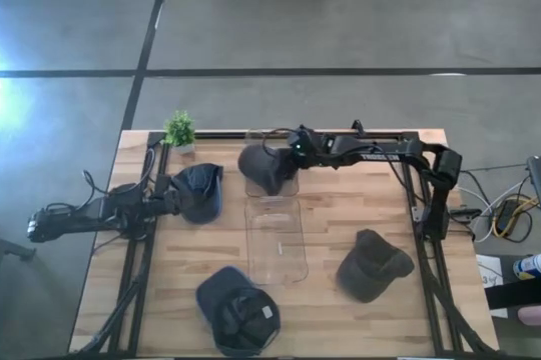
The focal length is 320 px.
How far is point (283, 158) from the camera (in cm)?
93.4
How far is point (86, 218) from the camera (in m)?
0.838
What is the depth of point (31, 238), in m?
0.875
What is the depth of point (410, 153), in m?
0.704
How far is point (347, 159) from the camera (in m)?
0.804
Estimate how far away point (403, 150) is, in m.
0.721
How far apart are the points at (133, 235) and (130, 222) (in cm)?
4.5
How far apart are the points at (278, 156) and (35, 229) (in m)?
0.687
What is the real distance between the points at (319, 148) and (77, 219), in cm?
66.3
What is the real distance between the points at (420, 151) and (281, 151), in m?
0.379
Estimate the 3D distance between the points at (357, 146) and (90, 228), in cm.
77.3
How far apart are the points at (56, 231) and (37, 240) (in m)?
0.057
